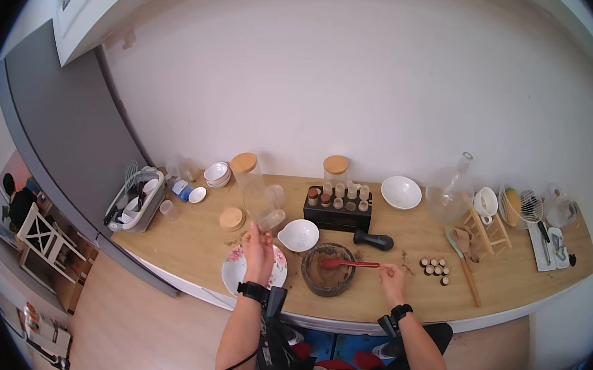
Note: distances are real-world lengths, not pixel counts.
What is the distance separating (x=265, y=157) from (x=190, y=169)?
42.0 centimetres

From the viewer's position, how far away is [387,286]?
47.3cm

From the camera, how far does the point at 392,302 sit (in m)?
0.434

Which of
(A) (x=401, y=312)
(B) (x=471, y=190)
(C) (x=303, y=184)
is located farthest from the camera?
(C) (x=303, y=184)

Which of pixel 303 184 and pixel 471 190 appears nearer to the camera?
pixel 471 190

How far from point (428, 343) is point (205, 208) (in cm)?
88.3

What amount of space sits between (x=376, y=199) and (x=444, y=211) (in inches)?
10.19

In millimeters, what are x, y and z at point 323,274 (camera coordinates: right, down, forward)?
(68, 234, 535)

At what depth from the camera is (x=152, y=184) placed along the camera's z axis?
2.786ft

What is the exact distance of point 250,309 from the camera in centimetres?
37.8

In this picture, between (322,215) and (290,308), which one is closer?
(290,308)

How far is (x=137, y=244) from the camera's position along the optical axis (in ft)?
2.475

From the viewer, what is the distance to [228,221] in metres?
0.748

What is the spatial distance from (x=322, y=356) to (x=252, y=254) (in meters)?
0.836

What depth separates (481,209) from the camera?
54.5cm

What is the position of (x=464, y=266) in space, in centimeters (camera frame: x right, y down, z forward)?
(52.2, 26.1, 49.8)

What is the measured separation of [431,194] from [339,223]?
34.0cm

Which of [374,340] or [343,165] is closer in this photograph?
[343,165]

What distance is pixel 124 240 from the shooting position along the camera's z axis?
30.26 inches

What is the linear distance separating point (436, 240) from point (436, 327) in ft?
2.206

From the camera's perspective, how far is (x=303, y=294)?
22.19 inches

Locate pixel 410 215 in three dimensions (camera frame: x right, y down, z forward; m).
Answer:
(0.389, 0.107, 0.667)

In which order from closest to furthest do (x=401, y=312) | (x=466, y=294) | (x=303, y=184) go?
(x=401, y=312)
(x=466, y=294)
(x=303, y=184)
